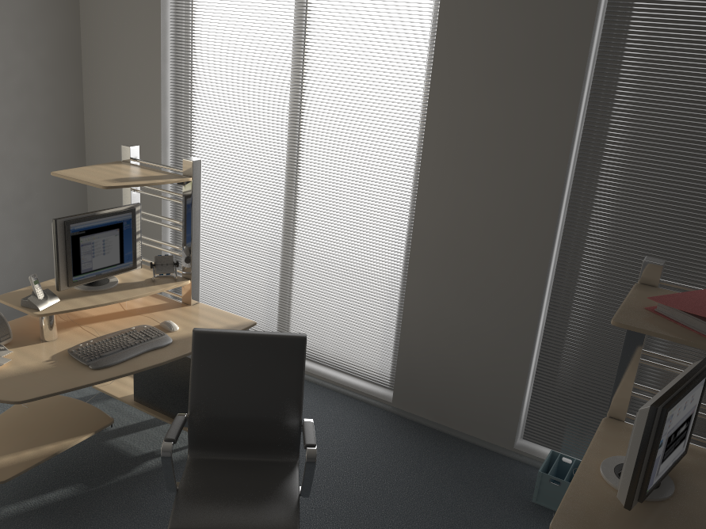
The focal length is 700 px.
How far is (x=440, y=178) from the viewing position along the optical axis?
3.94 meters

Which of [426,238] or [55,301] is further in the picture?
[426,238]

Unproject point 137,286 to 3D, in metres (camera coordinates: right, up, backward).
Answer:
(-1.16, -0.12, -3.76)

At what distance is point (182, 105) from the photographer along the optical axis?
4947 mm

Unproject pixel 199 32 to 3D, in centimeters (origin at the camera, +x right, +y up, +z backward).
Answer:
(-105, 158, -477)

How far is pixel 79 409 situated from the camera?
3.68 meters

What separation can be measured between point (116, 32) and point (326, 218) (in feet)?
6.75

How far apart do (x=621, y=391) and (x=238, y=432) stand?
1587mm

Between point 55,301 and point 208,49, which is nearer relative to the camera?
point 55,301

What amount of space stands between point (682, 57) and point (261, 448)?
2602 millimetres

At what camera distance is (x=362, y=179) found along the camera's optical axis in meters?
4.27

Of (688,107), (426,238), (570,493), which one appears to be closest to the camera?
(570,493)

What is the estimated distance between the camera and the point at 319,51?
4.20 metres

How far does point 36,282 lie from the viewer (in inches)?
134

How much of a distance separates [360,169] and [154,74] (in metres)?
1.70

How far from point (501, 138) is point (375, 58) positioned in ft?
3.17

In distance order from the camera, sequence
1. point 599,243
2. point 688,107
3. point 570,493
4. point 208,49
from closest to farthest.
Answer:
1. point 570,493
2. point 688,107
3. point 599,243
4. point 208,49

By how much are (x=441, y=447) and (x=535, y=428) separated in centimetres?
55

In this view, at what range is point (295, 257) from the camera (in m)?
4.68

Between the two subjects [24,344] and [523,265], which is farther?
[523,265]

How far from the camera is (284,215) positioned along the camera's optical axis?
184 inches

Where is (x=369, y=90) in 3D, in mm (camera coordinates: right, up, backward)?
(97, 1017, -4113)

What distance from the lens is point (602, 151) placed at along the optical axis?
355 centimetres
